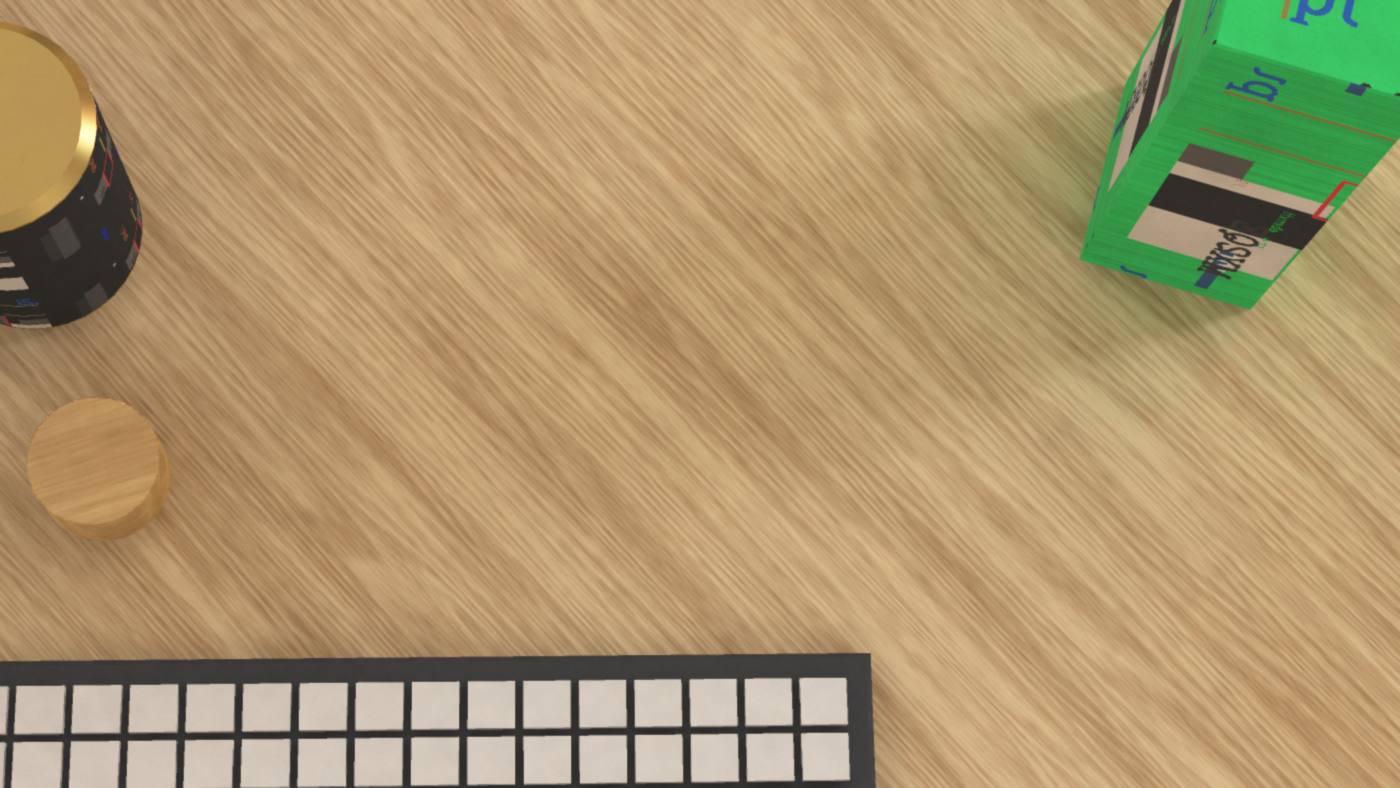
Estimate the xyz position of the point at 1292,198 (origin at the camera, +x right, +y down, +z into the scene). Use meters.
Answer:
(0.195, -0.064, 0.854)

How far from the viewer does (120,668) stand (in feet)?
2.896

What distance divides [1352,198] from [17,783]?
52.6 centimetres

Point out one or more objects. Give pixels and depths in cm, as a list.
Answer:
- cylinder [98, 469]: 88.8 cm

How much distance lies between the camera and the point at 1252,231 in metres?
0.889

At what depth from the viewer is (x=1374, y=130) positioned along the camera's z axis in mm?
791

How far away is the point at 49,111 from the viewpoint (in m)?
0.834

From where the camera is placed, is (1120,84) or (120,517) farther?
(1120,84)

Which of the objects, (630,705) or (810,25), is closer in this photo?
(630,705)

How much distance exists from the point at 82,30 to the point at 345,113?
0.103 meters

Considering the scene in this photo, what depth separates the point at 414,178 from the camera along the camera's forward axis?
95.2cm

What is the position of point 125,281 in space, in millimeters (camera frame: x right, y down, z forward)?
(-206, -40, 930)

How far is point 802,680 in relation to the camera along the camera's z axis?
893 mm

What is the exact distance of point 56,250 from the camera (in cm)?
85.9

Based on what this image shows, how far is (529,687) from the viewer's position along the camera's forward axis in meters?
0.886

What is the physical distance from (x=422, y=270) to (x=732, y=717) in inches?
7.86

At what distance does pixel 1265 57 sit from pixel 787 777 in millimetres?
292
